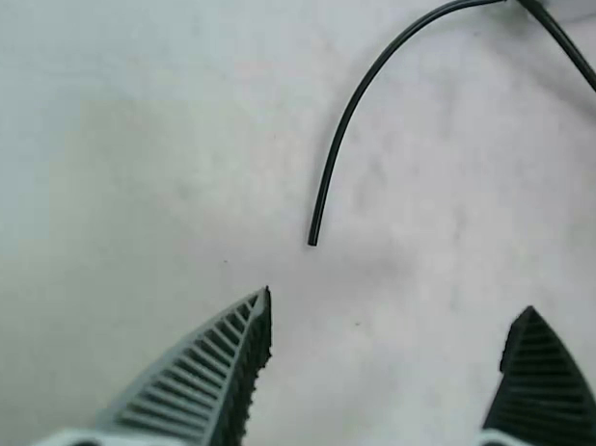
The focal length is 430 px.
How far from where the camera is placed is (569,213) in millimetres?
155

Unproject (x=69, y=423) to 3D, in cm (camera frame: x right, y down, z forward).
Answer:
(-9.0, 7.9, 17.1)

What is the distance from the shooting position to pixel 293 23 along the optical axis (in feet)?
0.611

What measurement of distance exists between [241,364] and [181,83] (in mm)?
138

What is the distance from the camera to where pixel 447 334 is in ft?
0.507

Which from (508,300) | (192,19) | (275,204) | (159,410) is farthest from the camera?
(192,19)

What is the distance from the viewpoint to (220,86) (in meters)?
0.187

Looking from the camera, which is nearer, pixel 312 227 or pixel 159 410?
pixel 159 410

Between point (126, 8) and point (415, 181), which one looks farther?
point (126, 8)

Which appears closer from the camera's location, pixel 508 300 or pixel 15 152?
pixel 508 300

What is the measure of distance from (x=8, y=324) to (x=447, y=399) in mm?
178

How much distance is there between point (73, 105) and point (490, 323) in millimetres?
195

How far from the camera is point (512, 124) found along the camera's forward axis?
0.537 feet

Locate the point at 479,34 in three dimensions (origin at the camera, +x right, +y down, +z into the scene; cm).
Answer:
(7.1, -7.4, 17.2)

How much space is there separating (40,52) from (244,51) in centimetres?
10.0

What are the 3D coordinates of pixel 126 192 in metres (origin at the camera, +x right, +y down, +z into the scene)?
(-0.073, -0.013, 0.185)

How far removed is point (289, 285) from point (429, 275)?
0.170 feet

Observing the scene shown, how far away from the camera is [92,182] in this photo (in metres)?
0.189

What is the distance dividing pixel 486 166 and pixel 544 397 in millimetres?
98

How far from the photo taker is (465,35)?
6.81 inches

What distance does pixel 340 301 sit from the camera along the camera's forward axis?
0.162 metres

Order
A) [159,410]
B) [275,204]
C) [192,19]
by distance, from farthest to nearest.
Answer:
1. [192,19]
2. [275,204]
3. [159,410]

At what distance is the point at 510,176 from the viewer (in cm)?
16.0
